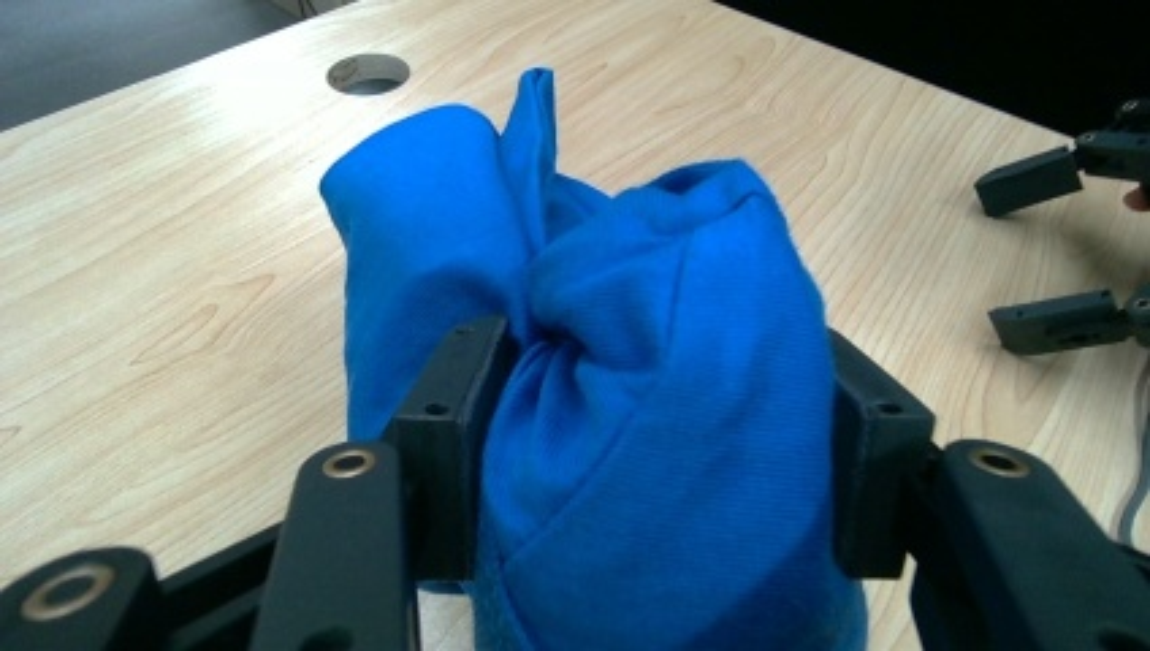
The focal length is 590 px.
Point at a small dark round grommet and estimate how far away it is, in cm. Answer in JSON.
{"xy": [370, 74], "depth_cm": 35.9}
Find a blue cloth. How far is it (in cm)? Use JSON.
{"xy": [657, 505], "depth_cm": 6.8}
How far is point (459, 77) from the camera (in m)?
0.362
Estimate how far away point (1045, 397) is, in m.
0.240
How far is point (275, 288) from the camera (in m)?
0.250
